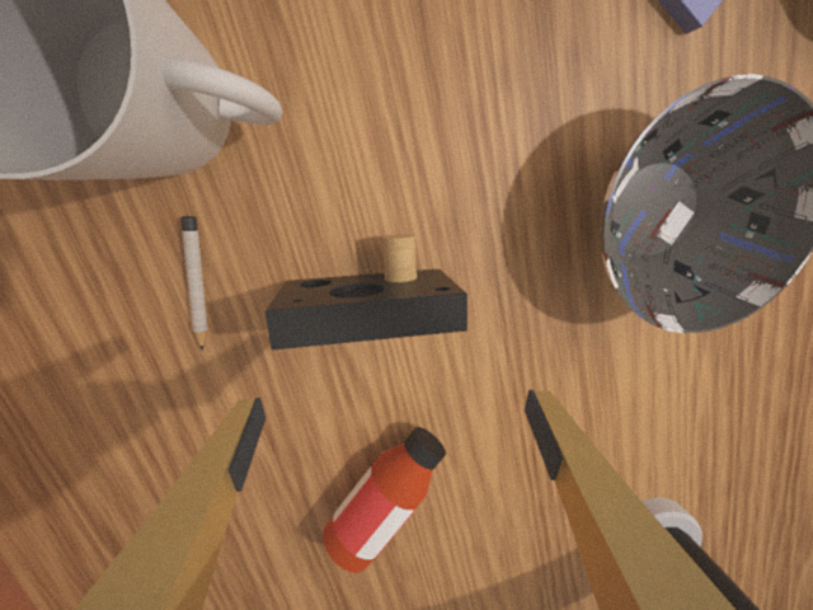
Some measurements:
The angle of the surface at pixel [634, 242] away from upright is 90 deg.
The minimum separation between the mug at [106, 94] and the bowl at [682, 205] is 179mm.
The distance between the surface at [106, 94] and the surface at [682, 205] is 379mm.
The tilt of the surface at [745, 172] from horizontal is 49 deg.
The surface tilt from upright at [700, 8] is 90 deg.
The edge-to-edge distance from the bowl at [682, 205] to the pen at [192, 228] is 245mm.
